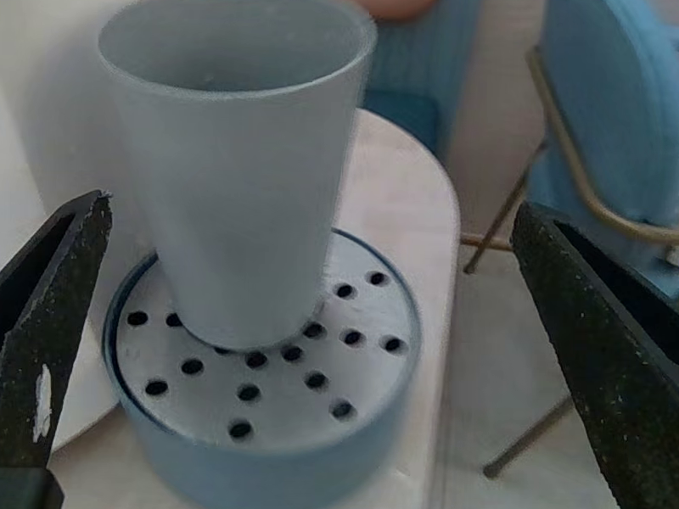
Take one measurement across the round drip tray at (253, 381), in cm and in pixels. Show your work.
Real size ≈ 11.0 cm
Opposite edges: (121, 400), (416, 359)
Size in the image = √((416 - 121)² + (400 - 359)²) = 298 px
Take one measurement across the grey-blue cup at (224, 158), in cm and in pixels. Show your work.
Real size ≈ 6.6 cm
Opposite edges: (124, 137), (339, 184)
Size in the image = √((339 - 124)² + (184 - 137)²) = 220 px
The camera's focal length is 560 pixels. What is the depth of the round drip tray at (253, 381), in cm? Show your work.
Distance from the camera = focal length × real size / size in the image = 560 × 11.0 / 298 = 20.7 cm
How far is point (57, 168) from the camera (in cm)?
17.2
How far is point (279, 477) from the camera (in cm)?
19.2
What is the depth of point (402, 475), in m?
0.218
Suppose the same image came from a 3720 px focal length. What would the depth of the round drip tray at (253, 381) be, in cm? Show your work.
Distance from the camera = focal length × real size / size in the image = 3720 × 11.0 / 298 = 137.3 cm
